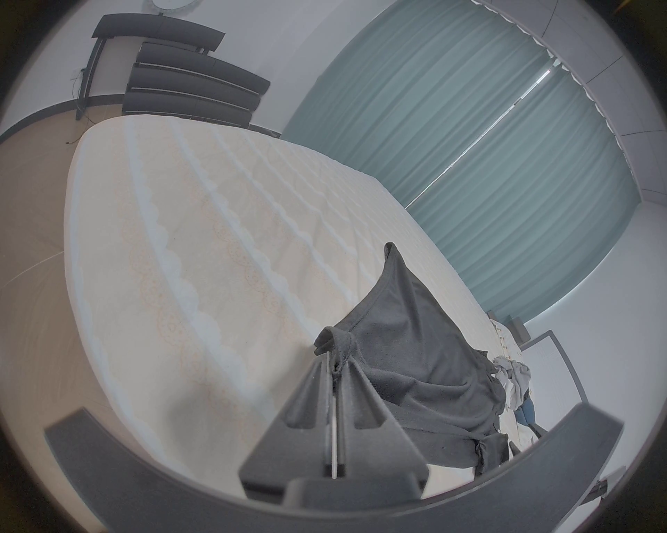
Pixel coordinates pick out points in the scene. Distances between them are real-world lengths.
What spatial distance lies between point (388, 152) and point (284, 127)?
1.29 metres

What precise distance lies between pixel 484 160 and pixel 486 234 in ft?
2.04

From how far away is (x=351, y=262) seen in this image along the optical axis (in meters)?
0.27

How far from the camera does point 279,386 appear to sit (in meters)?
0.11

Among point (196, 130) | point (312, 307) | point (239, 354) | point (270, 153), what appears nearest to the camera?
point (239, 354)

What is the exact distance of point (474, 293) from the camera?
1.42m

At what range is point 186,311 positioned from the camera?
99 millimetres

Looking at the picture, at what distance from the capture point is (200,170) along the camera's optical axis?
178mm

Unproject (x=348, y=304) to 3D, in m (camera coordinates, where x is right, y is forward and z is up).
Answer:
(0.020, 0.210, -0.046)

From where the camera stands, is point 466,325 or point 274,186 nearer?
point 274,186

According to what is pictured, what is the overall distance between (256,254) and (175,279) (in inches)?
3.09

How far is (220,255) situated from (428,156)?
5.589ft

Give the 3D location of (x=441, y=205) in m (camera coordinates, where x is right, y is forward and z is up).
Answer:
(0.928, 1.349, 0.517)

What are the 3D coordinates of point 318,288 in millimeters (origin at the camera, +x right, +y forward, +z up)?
(-15, 195, -25)

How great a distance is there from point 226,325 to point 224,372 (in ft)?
0.11

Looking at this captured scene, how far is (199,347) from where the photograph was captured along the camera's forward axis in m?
0.09

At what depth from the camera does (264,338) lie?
126 mm

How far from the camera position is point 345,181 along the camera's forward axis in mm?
571

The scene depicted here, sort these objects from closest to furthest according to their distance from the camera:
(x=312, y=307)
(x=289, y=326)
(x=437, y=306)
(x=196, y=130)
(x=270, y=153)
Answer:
(x=289, y=326) < (x=312, y=307) < (x=196, y=130) < (x=270, y=153) < (x=437, y=306)

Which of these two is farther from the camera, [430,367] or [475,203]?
[475,203]

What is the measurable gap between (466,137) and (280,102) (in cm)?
180.5

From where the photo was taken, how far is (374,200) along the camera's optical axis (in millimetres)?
664

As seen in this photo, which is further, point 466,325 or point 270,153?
point 466,325
